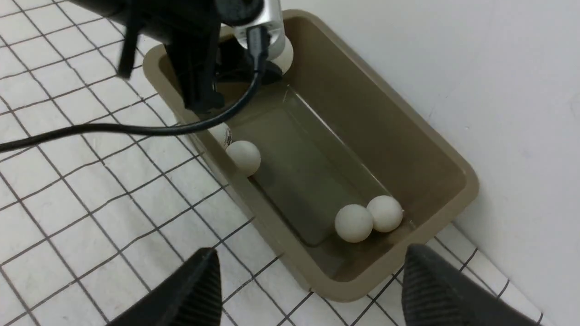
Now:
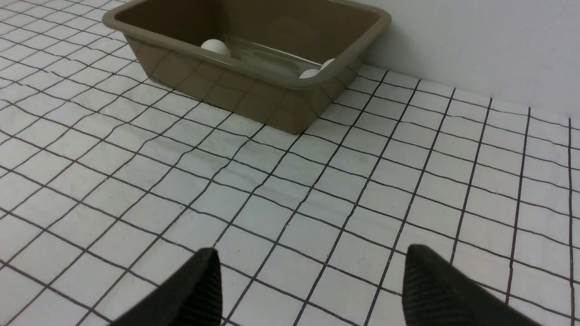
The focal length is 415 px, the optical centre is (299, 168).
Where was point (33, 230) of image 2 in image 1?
out of view
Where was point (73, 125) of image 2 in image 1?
[66, 175]
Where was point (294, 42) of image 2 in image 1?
[357, 141]
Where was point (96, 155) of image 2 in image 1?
[74, 237]
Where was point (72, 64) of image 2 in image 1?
[101, 66]
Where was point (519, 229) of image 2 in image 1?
out of view
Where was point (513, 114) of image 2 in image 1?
out of view
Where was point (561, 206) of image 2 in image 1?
out of view
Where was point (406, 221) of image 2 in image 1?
out of view
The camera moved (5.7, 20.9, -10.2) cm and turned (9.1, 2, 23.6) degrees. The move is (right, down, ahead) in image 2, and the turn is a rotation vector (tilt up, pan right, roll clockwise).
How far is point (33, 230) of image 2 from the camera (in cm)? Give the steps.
Match in image 1: out of view, so can't triangulate
Depth by eye: about 37.3 cm
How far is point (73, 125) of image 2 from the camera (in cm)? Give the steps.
Match in image 1: (66, 175)
Lens distortion: small
With the camera's turn undone = (66, 175) rotated by (-9.1, -2, -23.6) degrees = (76, 342)
Shift in y = 342 - 125 = 217 px
Pixels from centre = 342 - 168 = 174 px
Depth = (focal length * move down - pixels from centre * move ahead) / shift = (415 * 20.9 - 174 * (-10.2)) / 217 = (8673.5 - (-1774.8)) / 217 = 10448.3 / 217 = 48.1 cm
